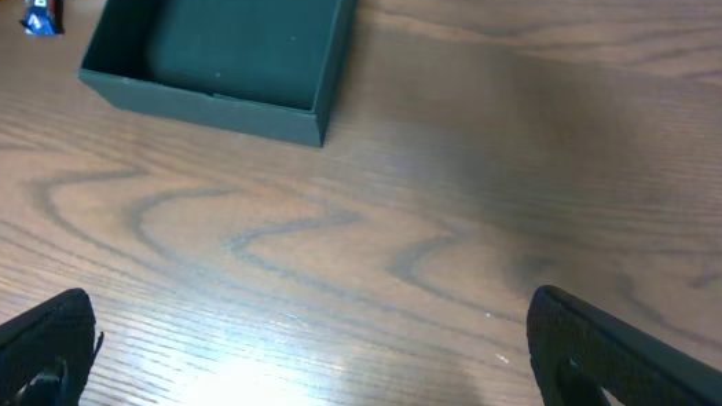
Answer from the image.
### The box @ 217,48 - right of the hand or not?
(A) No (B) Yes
A

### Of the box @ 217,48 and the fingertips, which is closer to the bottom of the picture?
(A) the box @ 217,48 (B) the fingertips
B

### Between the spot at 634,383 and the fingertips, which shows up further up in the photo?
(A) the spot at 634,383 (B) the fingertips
B

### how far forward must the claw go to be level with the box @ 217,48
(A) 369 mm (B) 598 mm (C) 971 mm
A

